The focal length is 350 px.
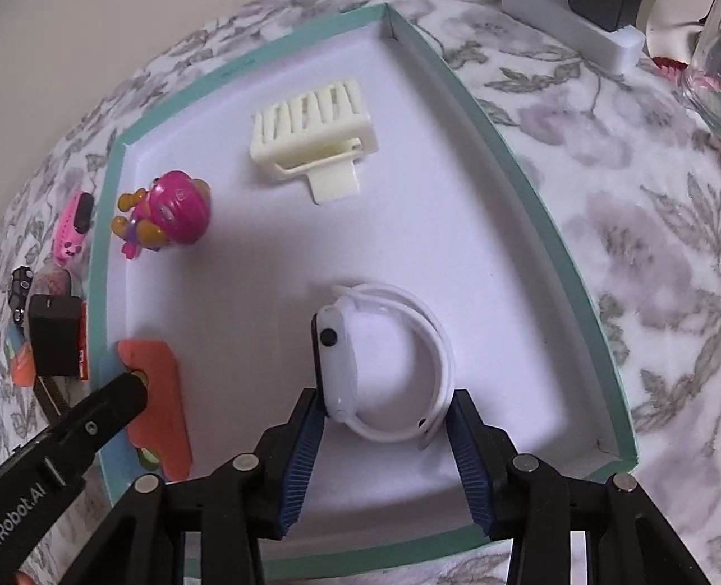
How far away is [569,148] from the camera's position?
0.149 m

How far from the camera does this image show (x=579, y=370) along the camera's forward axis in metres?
0.115

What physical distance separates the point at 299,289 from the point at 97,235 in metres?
0.153

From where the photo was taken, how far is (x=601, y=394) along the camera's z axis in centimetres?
10.0

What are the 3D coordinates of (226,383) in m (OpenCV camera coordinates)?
(-0.064, 0.043, 0.153)

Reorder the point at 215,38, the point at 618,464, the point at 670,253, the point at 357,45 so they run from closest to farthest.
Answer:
1. the point at 618,464
2. the point at 670,253
3. the point at 357,45
4. the point at 215,38

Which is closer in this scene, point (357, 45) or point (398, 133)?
point (398, 133)

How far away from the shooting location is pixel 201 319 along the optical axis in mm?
167

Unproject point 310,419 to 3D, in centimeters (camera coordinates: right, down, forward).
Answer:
(-1.6, 4.0, 10.4)

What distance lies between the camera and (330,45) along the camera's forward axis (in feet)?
0.666

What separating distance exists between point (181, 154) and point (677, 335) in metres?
0.321

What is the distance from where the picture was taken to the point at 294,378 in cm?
14.5

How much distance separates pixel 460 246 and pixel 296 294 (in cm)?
7.7

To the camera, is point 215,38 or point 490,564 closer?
point 490,564

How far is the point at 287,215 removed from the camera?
0.561ft

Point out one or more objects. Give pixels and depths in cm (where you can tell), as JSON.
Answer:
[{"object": "cream clip", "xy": [315, 137], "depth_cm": 12.3}, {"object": "white watch", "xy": [404, 355], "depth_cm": 13.7}, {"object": "white power strip", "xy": [573, 19]}]

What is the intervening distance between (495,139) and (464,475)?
0.130 meters

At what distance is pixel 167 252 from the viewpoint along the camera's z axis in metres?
0.188
